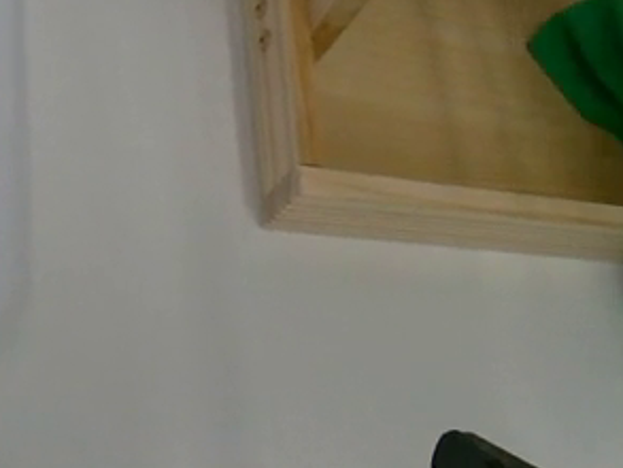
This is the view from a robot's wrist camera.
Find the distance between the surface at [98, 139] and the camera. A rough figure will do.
45 cm or so.
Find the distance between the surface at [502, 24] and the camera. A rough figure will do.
64 cm or so.
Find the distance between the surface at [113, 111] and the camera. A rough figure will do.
47 cm or so.
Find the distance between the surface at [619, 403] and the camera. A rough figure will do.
56 cm or so.
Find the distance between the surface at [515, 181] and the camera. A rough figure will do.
59 cm or so.
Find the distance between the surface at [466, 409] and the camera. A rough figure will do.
50 cm or so.
